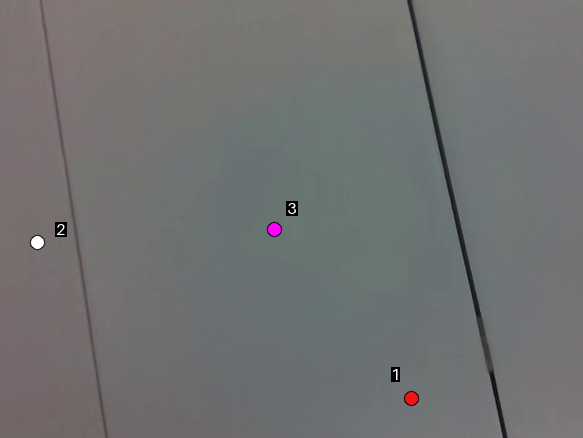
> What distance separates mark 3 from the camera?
527 millimetres
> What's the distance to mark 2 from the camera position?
606 millimetres
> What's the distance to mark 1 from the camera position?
487 millimetres
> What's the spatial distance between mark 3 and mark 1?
193 millimetres
